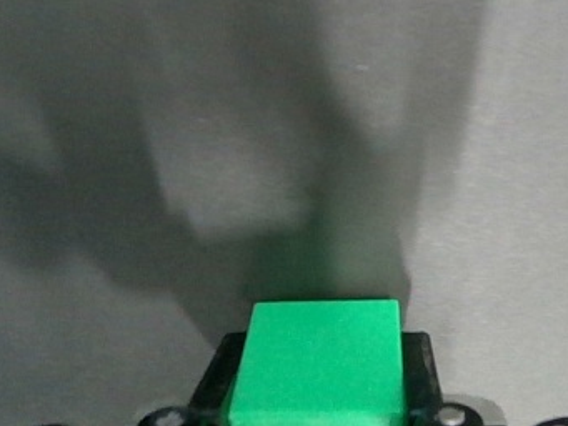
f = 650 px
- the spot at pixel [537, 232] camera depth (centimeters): 15.4
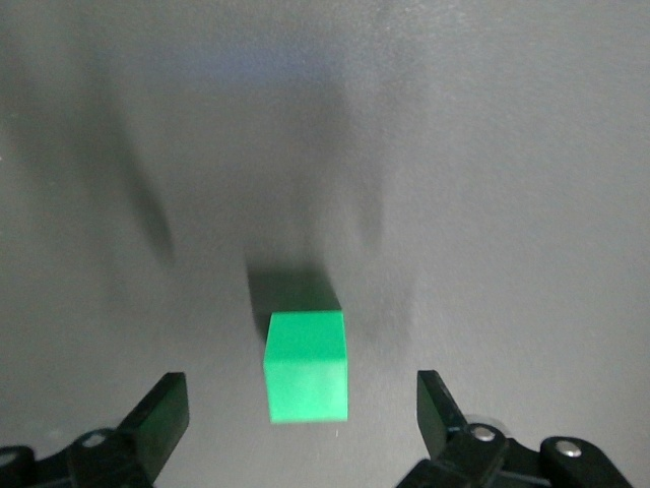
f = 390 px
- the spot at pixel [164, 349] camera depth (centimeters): 19.8
